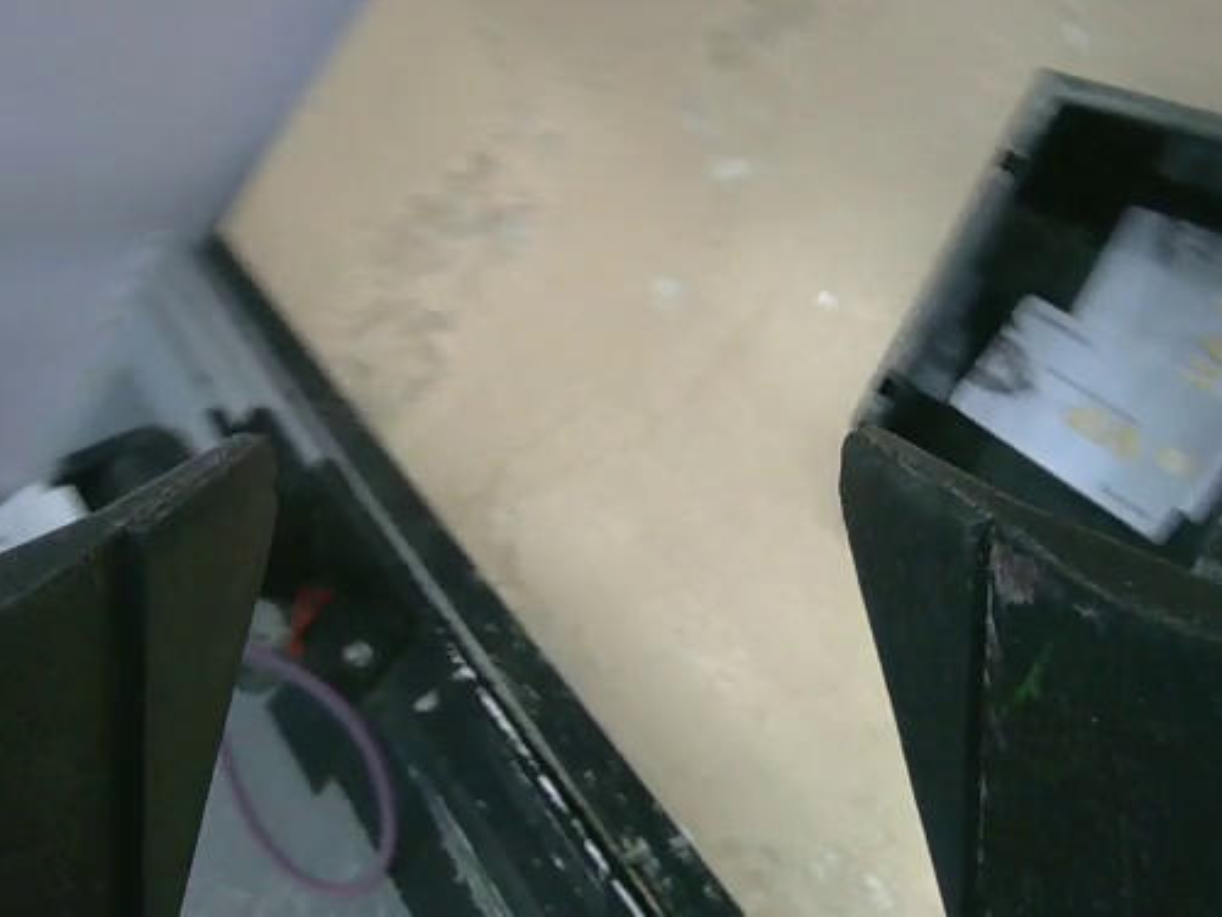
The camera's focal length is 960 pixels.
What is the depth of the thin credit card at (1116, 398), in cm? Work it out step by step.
Physical size ≈ 5.7 cm
Opposite edges: (1061, 481), (1147, 353)
Size in pixels = √((1147 - 1061)² + (481 - 353)²) = 154 px
Distance from the camera = focal length × physical size / size in pixels = 960 × 5.7 / 154 = 35.5 cm
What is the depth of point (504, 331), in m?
0.539
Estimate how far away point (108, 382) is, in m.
0.736
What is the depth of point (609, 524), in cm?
48.0
